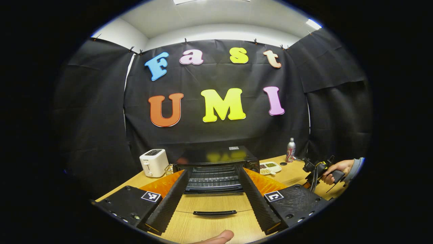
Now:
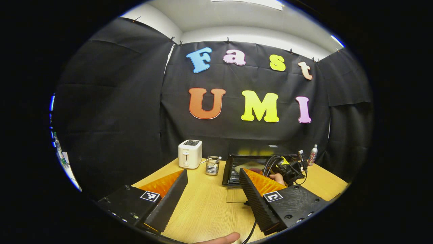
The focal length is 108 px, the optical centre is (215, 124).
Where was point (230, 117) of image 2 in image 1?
[192, 121]
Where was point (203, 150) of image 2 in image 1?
[169, 158]
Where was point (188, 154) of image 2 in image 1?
[148, 164]
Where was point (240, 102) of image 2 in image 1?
[200, 104]
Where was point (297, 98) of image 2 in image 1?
[264, 89]
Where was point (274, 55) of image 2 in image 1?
[235, 48]
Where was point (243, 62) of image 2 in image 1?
[201, 61]
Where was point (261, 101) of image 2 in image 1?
[223, 98]
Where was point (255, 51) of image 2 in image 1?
[214, 47]
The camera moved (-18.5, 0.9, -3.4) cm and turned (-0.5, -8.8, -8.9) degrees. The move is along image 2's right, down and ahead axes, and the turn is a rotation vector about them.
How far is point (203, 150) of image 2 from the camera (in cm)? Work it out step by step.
Same point in image 1: (169, 158)
Lens distortion: too large to triangulate
Depth by eye ≈ 91.8 cm
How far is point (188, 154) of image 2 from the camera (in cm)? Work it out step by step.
Same point in image 1: (148, 164)
Lens distortion: too large to triangulate
Depth by eye ≈ 58.0 cm
